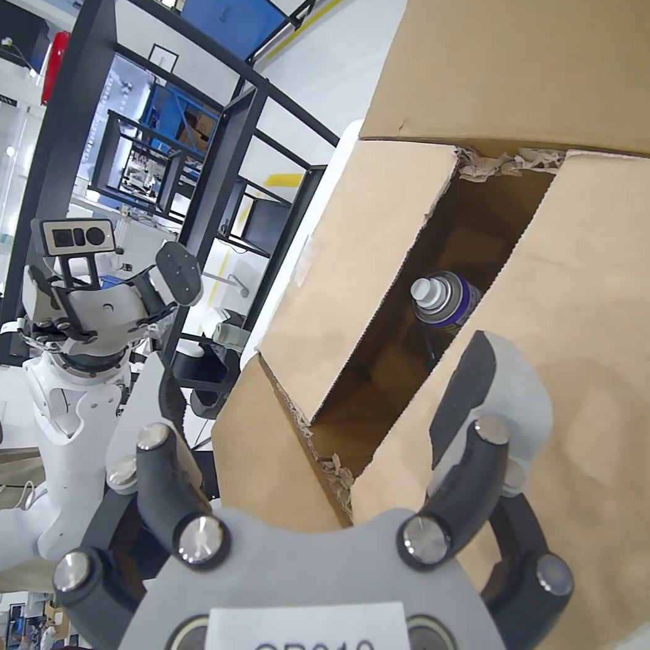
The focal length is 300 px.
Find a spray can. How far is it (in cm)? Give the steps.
Position in the image: (445, 300)
Edge pixels: (424, 323), (459, 275)
Span in pixels = √((459 - 424)² + (323 - 275)²) = 59 px
True span ≈ 4.5 cm
Distance = focal length · true span / span in pixels = 300 · 4.5 / 59 = 22.9 cm
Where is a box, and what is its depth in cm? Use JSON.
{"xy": [600, 260], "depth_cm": 11.7}
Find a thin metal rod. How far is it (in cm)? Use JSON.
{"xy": [141, 0], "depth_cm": 46.3}
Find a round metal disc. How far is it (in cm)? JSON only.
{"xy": [426, 541], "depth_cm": 5.6}
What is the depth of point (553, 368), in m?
0.122
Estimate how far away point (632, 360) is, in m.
0.103
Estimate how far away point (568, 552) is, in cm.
10.2
